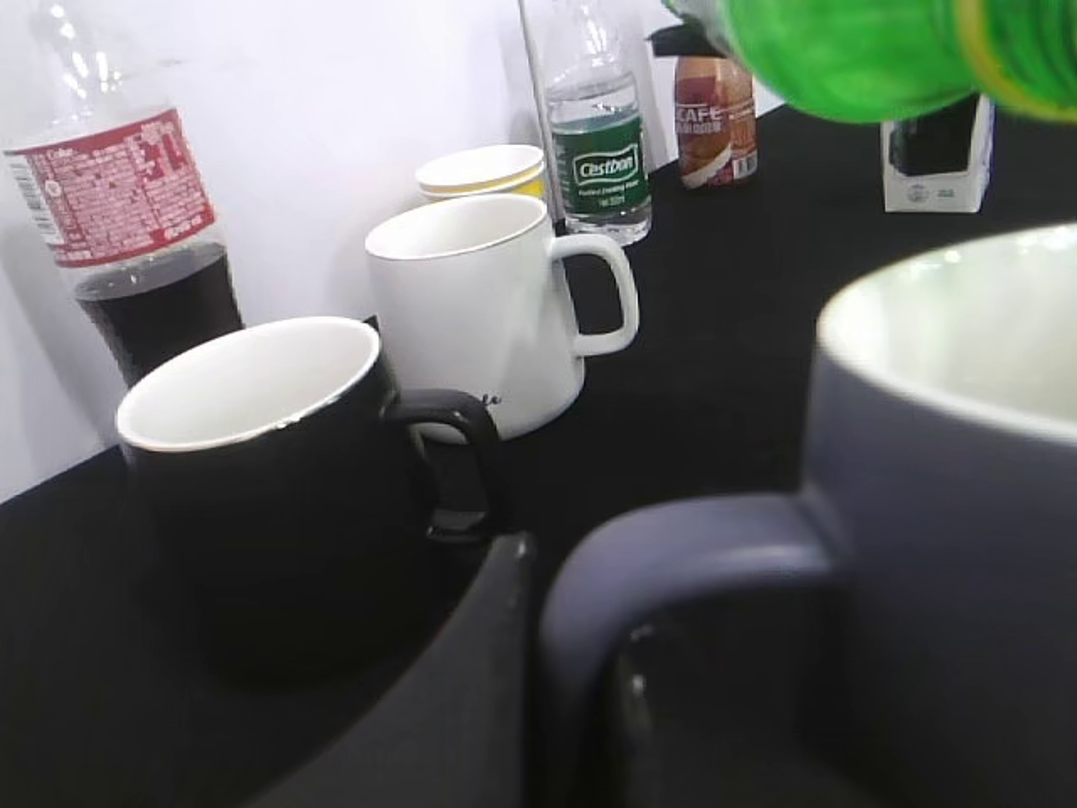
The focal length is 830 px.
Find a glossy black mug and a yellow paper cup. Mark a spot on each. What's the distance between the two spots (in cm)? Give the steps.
Glossy black mug: pixel (278, 473), depth ≈ 22.1 cm
Yellow paper cup: pixel (483, 169), depth ≈ 44.8 cm
Difference in the image plane ≈ 14.4 cm
Depth difference = 44.8 - 22.1 = 22.7 cm
Distance = sqrt(difference in the image plane^2 + depth difference^2) = sqrt(14.4^2 + 22.7^2) = 26.9 cm
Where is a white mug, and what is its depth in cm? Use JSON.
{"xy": [490, 303], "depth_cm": 32.7}
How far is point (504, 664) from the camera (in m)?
0.08
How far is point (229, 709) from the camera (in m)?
0.24
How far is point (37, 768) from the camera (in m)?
0.23
